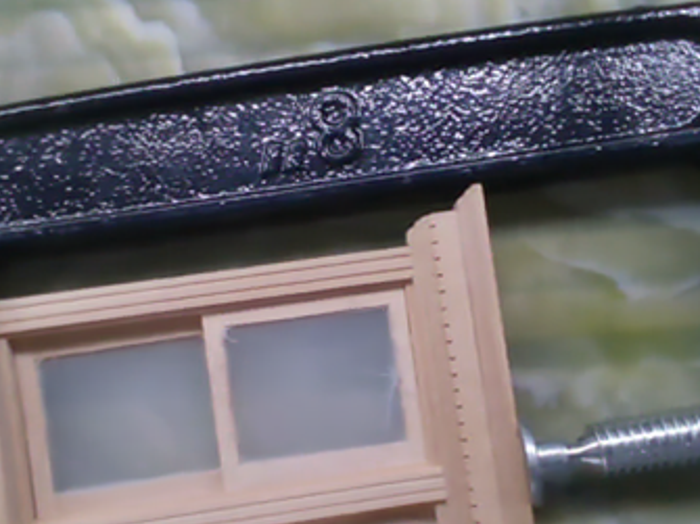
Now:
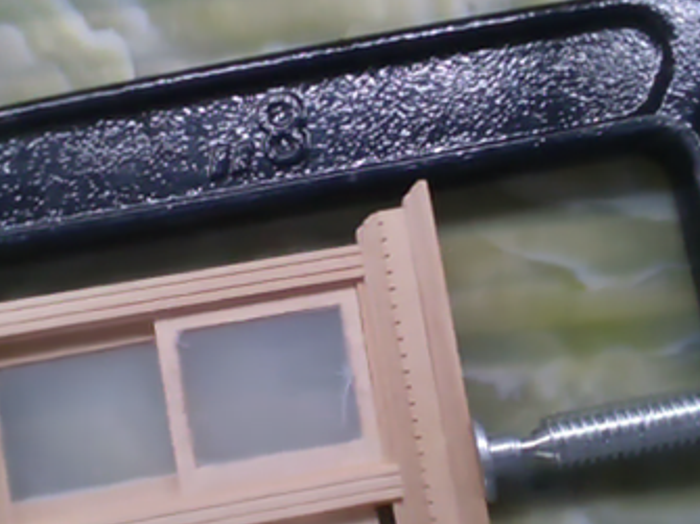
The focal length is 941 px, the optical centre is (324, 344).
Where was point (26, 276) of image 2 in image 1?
[72, 267]
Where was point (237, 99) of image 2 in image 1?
[291, 96]
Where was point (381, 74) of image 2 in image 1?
[436, 76]
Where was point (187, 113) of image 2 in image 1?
[240, 109]
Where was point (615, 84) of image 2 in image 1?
[670, 95]
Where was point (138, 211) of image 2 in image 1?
[190, 206]
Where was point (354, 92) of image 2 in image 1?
[408, 94]
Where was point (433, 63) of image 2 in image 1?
[489, 68]
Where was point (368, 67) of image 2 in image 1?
[424, 69]
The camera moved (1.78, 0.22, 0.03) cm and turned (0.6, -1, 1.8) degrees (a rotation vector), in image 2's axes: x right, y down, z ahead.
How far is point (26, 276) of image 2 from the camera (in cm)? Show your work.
Same point in image 1: (72, 267)
Lens distortion: small
Corrected for the turn = (72, 267) rotated by (-0.6, 1, -1.8) degrees = (88, 285)
Disparity in x = 88 - 26 = 62 px
Pixels from centre = 88 - 324 = -236 px
Depth = (focal length * move right - pixels from centre * move ahead) / disparity = (941 * 1.78 - (-236) * 0.03) / 62 = (1674.98 - (-7.08)) / 62 = 1682.06 / 62 = 27.1 cm
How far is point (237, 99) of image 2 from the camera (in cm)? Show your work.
Same point in image 1: (291, 96)
Lens distortion: small
Corrected for the turn = (291, 96) rotated by (-0.6, 1, -1.8) degrees = (300, 108)
Disparity in x = 300 - 237 = 63 px
Pixels from centre = 300 - 324 = -24 px
Depth = (focal length * move right - pixels from centre * move ahead) / disparity = (941 * 1.78 - (-24) * 0.03) / 63 = (1674.98 - (-0.72)) / 63 = 1675.7 / 63 = 26.6 cm
